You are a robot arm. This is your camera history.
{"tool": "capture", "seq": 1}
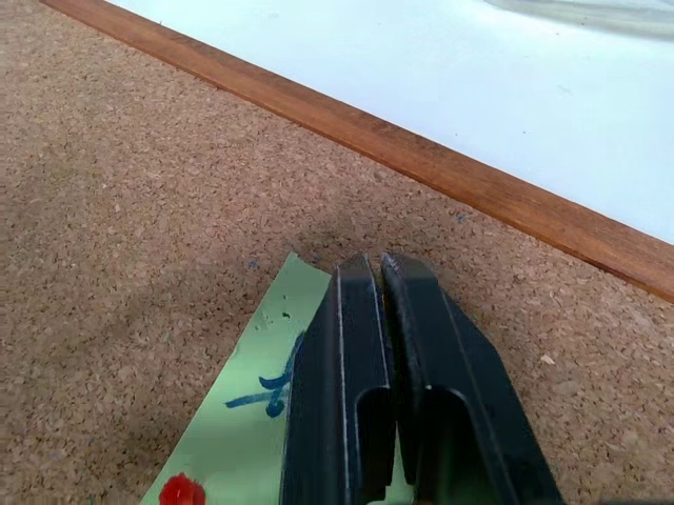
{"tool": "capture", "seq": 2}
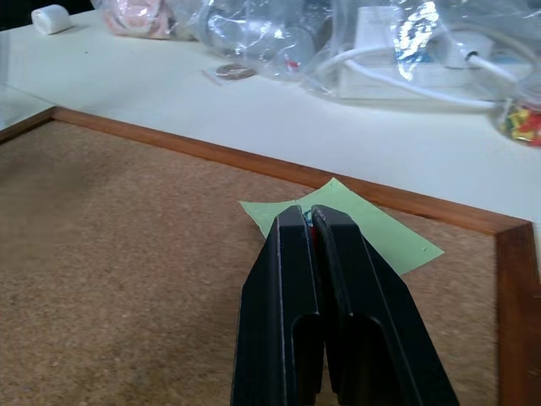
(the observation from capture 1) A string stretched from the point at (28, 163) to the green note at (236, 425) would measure 12.0 cm.
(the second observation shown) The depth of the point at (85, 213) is 19.8 cm.
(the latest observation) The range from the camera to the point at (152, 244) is 17.8 cm.
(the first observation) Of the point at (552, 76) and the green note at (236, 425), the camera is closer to the green note at (236, 425).
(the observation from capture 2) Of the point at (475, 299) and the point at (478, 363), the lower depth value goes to the point at (478, 363).
